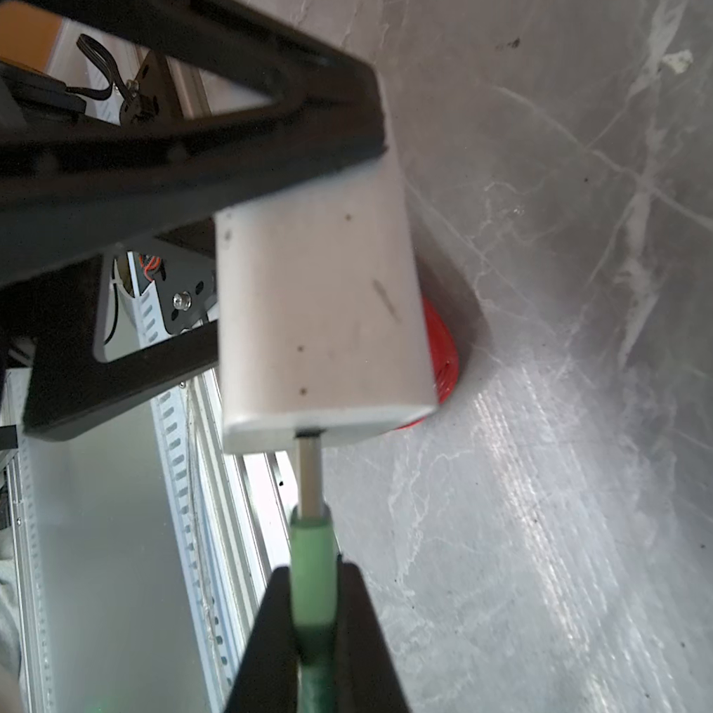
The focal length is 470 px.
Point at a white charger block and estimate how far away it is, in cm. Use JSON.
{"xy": [324, 350], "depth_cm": 6.6}
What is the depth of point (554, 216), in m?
0.163
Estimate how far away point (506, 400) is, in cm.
17.3
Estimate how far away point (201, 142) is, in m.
0.062
